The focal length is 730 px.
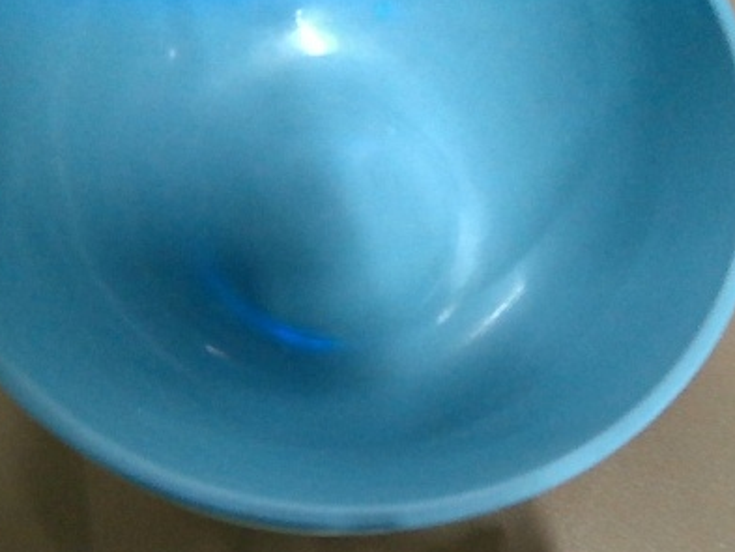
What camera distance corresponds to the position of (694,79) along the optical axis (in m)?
0.137

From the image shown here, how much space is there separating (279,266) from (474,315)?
4.7 cm

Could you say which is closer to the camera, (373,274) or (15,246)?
(15,246)

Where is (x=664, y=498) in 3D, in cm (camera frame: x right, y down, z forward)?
(7.1, 5.4, 17.1)

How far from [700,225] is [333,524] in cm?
8.2

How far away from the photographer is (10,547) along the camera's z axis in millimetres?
159

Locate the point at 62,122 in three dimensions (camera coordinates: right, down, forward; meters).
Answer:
(-0.063, -0.032, 0.151)

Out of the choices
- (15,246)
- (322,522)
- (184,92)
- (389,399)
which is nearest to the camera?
(322,522)

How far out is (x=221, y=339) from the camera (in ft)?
0.529

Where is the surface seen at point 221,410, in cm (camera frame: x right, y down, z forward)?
(-3.0, 2.7, 14.5)

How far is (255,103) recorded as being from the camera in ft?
0.591

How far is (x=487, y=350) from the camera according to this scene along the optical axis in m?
0.155

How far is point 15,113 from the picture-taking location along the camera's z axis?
13.9 centimetres

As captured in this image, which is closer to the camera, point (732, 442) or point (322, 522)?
point (322, 522)

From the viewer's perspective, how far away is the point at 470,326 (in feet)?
0.534

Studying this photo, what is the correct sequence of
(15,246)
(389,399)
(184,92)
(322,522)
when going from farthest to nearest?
(184,92) → (389,399) → (15,246) → (322,522)

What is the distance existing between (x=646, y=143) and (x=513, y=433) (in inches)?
2.56

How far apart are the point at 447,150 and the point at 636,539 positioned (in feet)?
0.339

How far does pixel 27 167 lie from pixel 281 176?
5.8cm

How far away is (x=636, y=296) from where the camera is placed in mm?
132

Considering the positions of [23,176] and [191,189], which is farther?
[191,189]

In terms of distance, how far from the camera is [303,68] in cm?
18.3

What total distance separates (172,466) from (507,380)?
0.230 ft
